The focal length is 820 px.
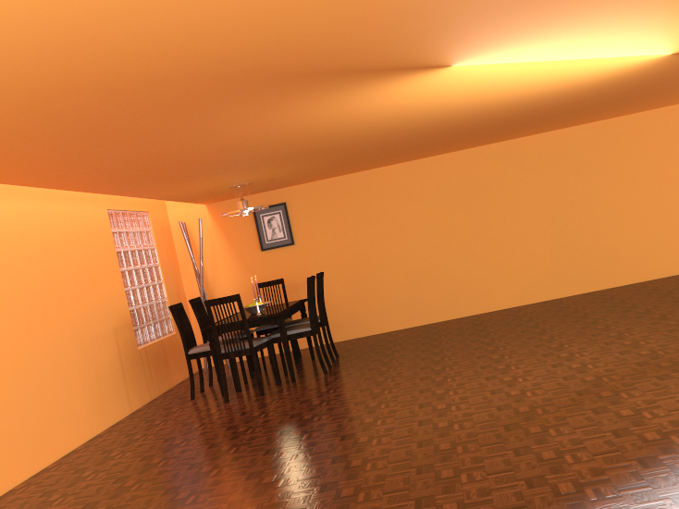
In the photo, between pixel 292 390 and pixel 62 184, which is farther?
pixel 292 390

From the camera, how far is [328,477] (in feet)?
12.0

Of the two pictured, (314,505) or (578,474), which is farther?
(314,505)

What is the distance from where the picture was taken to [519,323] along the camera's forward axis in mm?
7233

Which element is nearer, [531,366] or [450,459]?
[450,459]

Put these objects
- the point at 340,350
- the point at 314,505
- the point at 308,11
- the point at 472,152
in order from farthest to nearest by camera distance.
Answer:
1. the point at 472,152
2. the point at 340,350
3. the point at 314,505
4. the point at 308,11

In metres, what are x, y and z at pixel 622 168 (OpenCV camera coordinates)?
(2.91, -0.88, 8.36)

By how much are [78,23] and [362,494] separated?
207cm

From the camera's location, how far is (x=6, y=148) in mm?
3672

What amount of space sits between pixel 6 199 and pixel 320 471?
3054 millimetres

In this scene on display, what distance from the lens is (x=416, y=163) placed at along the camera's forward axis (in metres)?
8.57

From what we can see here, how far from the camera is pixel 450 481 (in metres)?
3.21

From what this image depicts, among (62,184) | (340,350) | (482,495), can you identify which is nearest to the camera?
(482,495)

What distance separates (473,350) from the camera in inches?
248

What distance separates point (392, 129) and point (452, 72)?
1695 millimetres

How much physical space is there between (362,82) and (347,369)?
11.0 ft

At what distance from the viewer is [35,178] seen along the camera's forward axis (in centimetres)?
467

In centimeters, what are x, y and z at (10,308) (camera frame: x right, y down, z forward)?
(-207, 34, 527)

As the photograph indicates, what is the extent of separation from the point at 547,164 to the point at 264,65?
5889mm

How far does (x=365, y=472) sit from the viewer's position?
3.60 m

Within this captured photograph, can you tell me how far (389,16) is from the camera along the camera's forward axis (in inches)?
108

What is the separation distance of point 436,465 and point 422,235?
525 cm

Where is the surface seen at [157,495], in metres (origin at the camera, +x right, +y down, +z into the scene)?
(-0.88, 1.17, 3.98)
